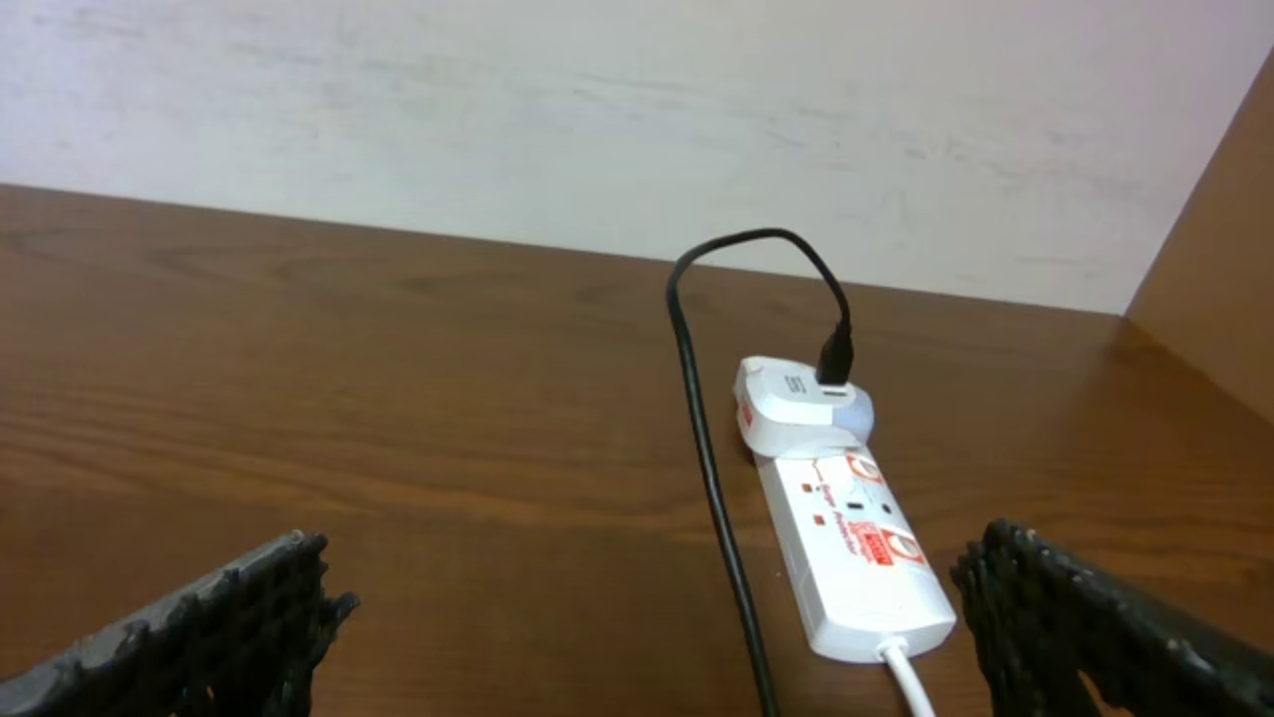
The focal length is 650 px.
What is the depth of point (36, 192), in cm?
57.5
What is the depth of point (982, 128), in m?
0.562
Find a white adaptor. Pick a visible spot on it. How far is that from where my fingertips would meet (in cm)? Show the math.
Where the fingertips would meet: at (629, 593), depth: about 9.5 cm
White adaptor: at (878, 614), depth: about 27.0 cm
Forward = object depth - fingertip depth = 27.0 - 9.5 = 17.5 cm
Right of the fingertips: about 10.4 cm
Down from the fingertips: about 7.4 cm
Distance = sqrt(forward^2 + right^2 + down^2) = sqrt(17.5^2 + 10.4^2 + 7.4^2) = 21.7 cm
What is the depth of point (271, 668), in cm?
8.4
